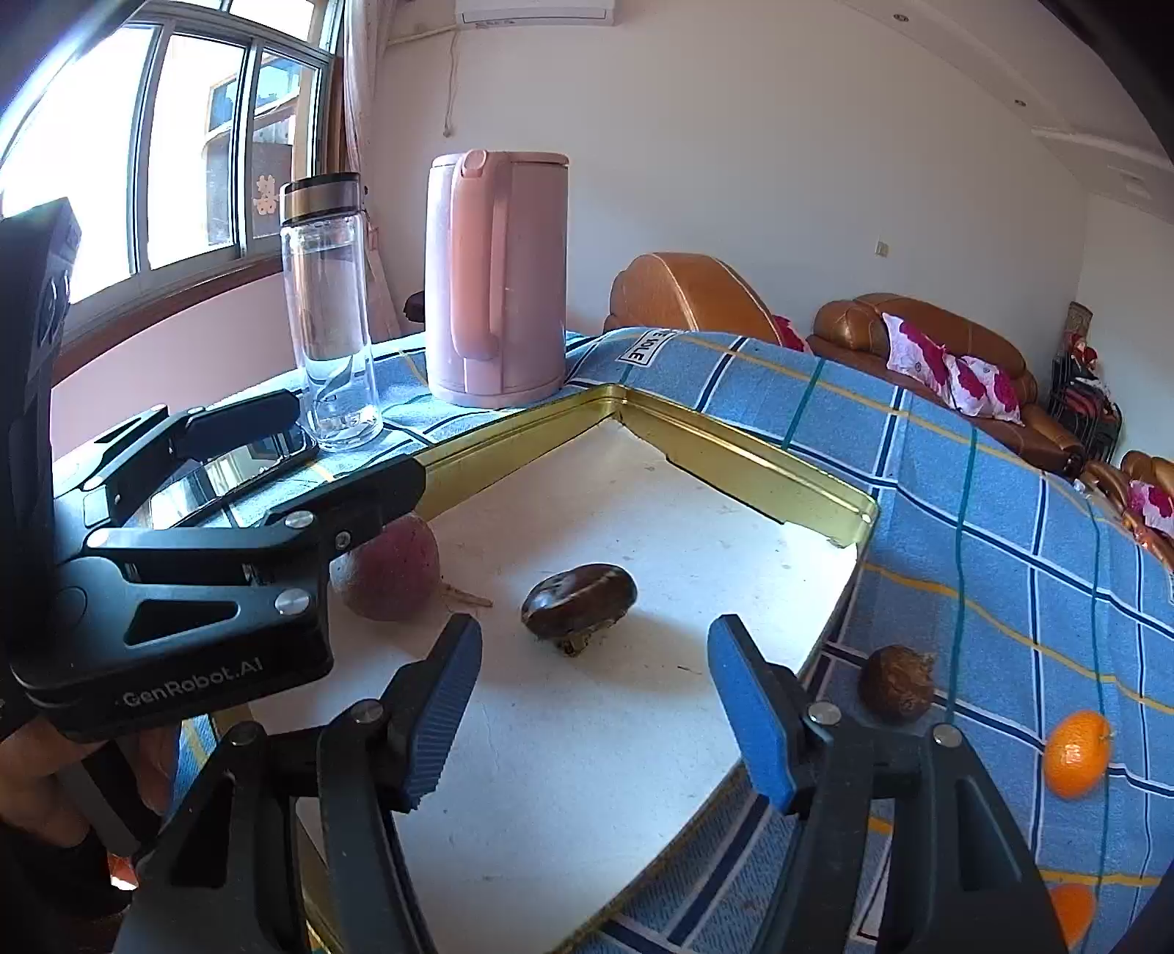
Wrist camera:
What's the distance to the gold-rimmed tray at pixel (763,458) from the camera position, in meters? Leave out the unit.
0.250
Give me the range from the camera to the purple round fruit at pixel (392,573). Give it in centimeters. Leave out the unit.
16.4
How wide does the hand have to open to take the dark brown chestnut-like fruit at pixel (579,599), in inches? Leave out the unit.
1.1
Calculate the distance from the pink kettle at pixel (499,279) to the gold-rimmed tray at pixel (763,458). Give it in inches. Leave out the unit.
8.9
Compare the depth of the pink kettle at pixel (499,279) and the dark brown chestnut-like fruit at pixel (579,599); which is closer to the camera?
dark brown chestnut-like fruit
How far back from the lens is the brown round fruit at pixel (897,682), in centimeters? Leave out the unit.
14.9
